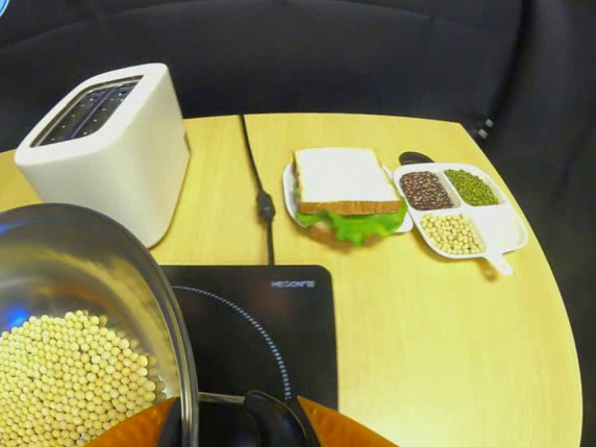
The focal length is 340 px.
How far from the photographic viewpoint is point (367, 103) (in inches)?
28.32

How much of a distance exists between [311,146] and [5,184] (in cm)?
56.5

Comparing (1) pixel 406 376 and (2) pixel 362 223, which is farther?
(2) pixel 362 223

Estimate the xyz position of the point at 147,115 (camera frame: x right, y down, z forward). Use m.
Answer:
(-0.143, -0.127, 0.297)

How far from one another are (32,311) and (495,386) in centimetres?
39.8

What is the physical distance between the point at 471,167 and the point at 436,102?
15.60 inches

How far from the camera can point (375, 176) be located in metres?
0.363

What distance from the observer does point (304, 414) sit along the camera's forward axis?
111 mm

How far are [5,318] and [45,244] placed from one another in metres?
0.085

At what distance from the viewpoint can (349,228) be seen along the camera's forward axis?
0.328 m

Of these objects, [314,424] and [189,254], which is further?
[189,254]

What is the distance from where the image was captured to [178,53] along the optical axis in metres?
0.559

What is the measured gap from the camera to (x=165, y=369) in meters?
0.158

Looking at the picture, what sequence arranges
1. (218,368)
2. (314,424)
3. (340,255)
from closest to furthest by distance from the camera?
(314,424) → (218,368) → (340,255)

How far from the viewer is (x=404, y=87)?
68.9 centimetres

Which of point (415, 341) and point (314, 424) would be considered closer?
point (314, 424)

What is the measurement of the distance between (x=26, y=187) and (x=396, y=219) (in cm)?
58.4

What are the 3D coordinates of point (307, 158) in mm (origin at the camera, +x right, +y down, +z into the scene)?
(14, -87, 398)

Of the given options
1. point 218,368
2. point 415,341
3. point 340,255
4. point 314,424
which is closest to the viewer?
point 314,424

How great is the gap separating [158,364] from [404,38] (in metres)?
0.751

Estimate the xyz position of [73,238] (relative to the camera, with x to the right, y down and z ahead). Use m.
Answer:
(-0.133, 0.007, 0.170)

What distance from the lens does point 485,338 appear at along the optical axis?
27.5 centimetres

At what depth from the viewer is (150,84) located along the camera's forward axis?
1.030 ft
